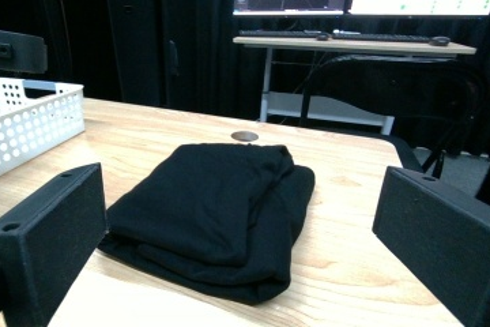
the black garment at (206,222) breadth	16.8 centimetres
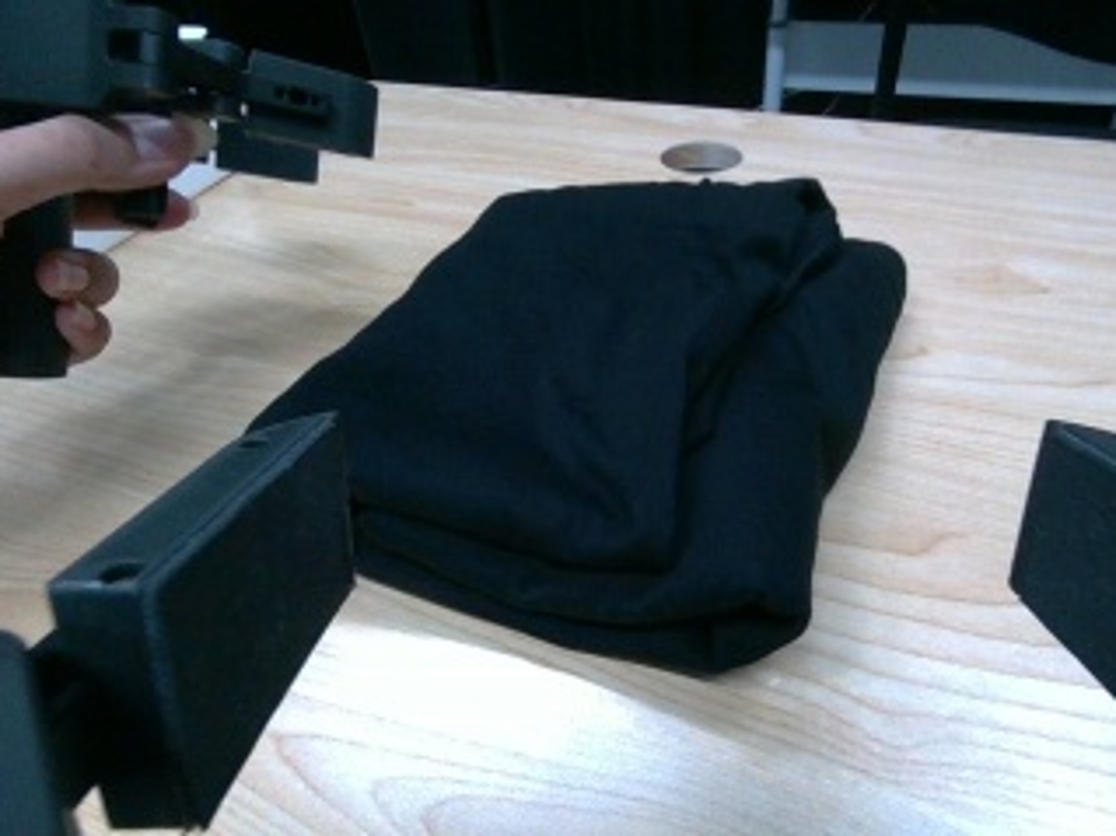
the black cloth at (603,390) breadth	17.0 centimetres
